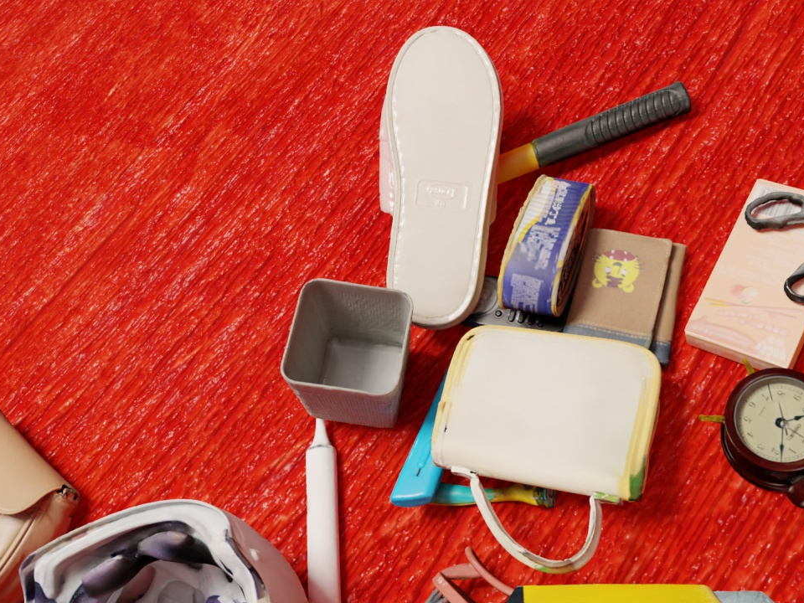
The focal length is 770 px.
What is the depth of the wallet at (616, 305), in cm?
64.6
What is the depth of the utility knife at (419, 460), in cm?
64.2
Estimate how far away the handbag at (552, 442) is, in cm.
58.2
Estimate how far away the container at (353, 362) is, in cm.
64.2
